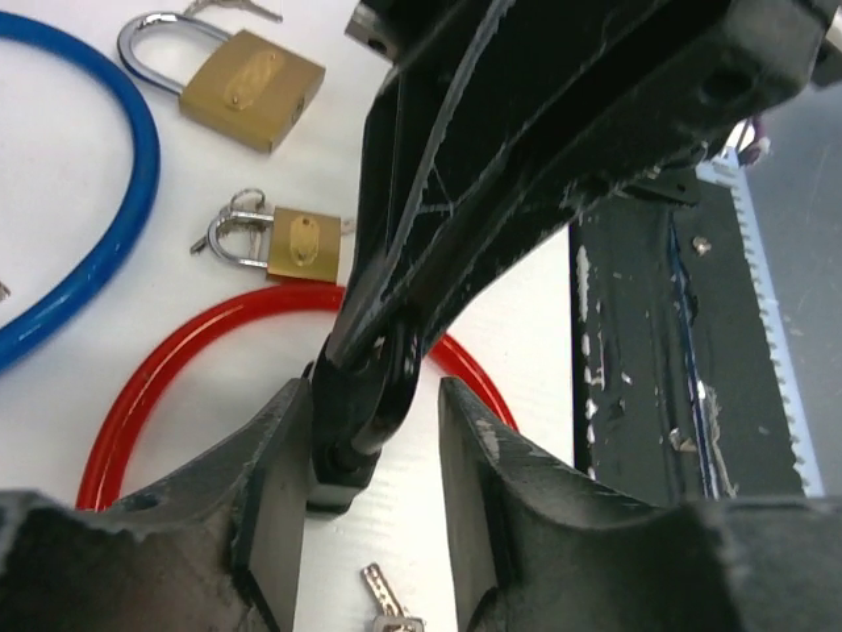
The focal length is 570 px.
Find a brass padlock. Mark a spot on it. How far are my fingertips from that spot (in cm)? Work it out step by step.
Where the fingertips would meet: pixel (376, 389), depth ≈ 14.9 cm
Brass padlock: pixel (249, 92), depth ≈ 28.0 cm
Forward = object depth - fingertip depth = 28.0 - 14.9 = 13.1 cm
Right of the fingertips ≈ -6.5 cm
Down from the fingertips ≈ -13.0 cm
Total distance = √(forward² + right² + down²) = √(13.1² + (-6.5)² + (-13.0)²) = 19.6 cm
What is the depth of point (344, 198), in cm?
28.6
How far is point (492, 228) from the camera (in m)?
0.128
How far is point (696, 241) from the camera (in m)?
0.330
